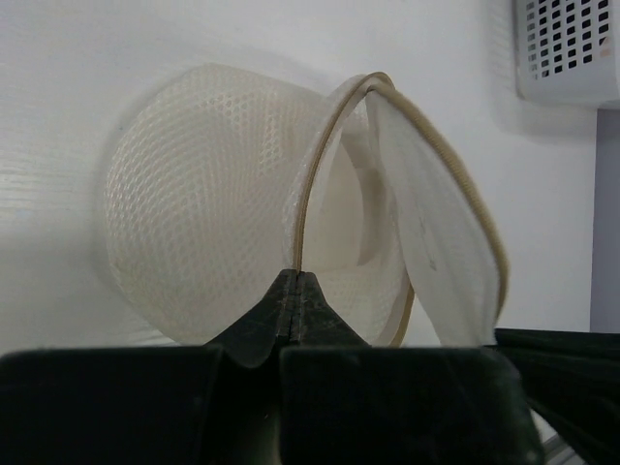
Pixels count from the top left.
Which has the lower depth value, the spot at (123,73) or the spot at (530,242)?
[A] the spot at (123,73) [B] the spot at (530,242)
A

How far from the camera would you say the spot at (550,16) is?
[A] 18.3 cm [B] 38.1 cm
B

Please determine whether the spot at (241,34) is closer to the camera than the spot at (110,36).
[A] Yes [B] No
B

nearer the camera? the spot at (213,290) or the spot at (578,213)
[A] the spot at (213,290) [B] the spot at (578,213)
A

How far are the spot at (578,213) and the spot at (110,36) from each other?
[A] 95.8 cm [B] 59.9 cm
B

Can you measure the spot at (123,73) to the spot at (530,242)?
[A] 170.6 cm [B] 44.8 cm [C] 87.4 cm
B

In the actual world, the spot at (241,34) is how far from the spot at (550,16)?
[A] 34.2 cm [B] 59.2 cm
A

